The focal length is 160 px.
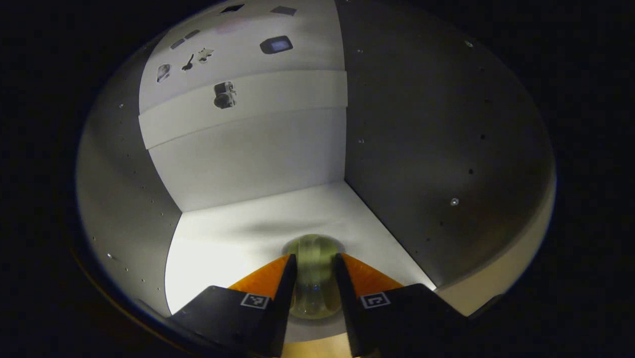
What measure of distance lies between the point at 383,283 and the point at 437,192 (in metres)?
0.098

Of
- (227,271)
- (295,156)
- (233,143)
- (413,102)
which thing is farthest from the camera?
(295,156)

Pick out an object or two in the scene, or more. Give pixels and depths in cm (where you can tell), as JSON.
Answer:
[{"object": "cabinet", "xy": [446, 148], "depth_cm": 9.5}, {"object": "greenish jar", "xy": [314, 259]}]

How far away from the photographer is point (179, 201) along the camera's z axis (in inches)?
9.26

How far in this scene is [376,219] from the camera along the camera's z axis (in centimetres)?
23.3

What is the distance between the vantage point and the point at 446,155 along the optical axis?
3.82 inches

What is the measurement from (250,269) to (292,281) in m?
0.119

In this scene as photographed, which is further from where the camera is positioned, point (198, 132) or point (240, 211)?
point (240, 211)

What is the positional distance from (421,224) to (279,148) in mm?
235

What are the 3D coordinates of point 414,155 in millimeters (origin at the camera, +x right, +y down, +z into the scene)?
(94, -26, 135)

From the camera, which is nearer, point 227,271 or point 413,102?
point 413,102

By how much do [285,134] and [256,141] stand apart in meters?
0.048

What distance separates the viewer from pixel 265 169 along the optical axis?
26.7 centimetres

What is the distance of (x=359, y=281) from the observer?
0.079 metres

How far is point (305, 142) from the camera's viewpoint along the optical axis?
26.3 cm

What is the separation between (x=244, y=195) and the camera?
28.2 centimetres

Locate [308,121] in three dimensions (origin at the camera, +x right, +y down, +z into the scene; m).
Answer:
(-0.013, -0.105, 0.242)

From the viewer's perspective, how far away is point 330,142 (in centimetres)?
27.6
